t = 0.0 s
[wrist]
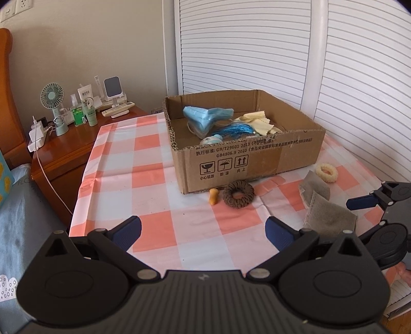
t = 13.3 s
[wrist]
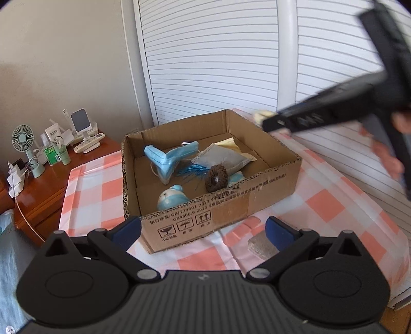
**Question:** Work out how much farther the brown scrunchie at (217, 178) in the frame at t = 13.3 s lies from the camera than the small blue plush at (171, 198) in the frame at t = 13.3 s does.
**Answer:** About 6.2 centimetres

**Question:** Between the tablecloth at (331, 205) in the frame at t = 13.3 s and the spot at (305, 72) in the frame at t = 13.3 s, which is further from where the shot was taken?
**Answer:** The spot at (305, 72) in the frame at t = 13.3 s

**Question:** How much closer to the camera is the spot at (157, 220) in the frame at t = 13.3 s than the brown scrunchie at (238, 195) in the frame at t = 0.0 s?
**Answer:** 6.0 centimetres

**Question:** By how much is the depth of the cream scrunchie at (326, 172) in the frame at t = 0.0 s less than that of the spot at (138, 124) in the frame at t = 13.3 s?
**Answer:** 73.8 centimetres

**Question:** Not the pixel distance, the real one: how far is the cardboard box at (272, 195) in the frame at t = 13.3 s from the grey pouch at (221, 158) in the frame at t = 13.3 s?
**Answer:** About 10.8 centimetres

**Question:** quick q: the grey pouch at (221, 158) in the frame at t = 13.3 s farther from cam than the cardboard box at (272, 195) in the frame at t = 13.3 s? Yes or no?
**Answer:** Yes

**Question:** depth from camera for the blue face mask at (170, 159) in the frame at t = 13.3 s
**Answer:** About 30.0 centimetres

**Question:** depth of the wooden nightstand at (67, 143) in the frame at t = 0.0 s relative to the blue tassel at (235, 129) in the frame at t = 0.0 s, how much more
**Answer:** About 16.0 centimetres

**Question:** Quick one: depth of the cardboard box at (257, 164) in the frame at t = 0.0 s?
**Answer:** About 26.8 centimetres

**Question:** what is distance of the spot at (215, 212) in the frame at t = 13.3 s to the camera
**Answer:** About 23.4 centimetres

